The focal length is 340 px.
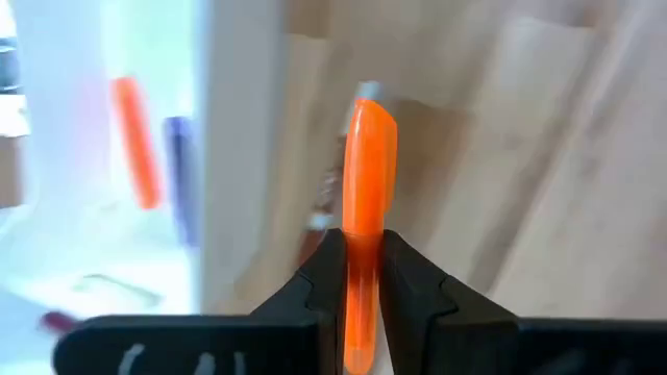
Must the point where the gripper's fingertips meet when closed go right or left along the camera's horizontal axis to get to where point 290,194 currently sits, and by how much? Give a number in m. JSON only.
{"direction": "left", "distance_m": 0.039}

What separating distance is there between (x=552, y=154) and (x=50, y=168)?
30.5 centimetres

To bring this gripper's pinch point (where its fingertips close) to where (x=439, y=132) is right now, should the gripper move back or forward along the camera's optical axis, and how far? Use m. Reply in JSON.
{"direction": "forward", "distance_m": 0.068}

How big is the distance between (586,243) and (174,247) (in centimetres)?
26.0

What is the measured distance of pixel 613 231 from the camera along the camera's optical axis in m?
0.165

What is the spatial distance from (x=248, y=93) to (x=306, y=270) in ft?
0.505

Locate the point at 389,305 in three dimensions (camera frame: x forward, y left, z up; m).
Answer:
(0.088, -0.014, -0.030)

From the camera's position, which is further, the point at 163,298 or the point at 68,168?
the point at 163,298

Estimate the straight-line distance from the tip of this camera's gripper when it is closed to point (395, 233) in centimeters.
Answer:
1.1

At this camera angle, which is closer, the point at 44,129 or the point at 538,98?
the point at 538,98

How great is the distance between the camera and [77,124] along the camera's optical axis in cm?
22.8

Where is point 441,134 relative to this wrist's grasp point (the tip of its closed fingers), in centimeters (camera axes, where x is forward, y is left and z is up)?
(6.8, -4.5, 4.8)

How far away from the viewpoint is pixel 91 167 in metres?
0.246

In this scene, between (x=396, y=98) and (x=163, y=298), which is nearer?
(x=396, y=98)

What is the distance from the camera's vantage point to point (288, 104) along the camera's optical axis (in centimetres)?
19.8

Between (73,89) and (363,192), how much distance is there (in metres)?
0.229

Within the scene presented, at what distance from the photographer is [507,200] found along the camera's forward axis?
0.577ft

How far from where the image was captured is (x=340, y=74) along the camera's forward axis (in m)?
0.185

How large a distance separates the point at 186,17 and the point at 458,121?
0.169 meters

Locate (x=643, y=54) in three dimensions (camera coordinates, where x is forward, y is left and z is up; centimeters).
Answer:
(14.4, -13.3, 5.9)

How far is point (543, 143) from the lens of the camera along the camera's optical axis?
0.538 ft

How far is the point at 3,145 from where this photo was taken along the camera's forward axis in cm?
27.7

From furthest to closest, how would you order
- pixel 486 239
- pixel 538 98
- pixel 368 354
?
pixel 486 239
pixel 538 98
pixel 368 354

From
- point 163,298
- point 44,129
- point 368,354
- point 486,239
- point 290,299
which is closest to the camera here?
point 290,299

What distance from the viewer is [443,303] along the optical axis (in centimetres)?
6.3

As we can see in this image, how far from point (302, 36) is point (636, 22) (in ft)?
0.502

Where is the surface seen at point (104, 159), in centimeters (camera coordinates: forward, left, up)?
(24.7, 17.1, 2.2)
